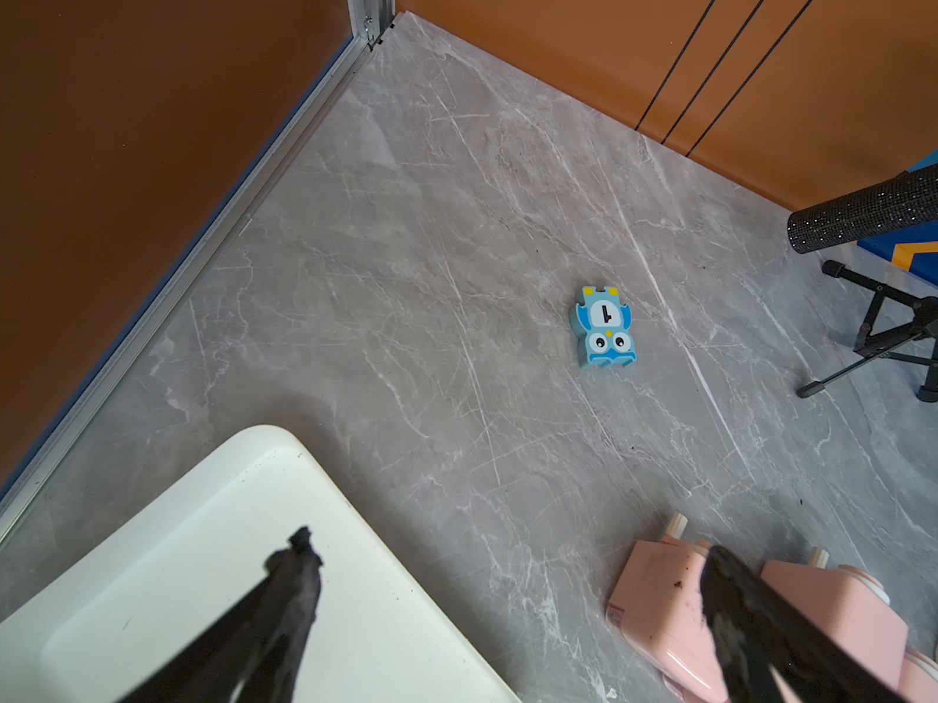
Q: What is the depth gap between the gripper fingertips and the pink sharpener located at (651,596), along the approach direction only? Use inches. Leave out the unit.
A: 3.8
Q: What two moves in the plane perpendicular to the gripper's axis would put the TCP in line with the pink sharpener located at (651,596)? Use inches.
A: 3.5 to the right, 6.4 down
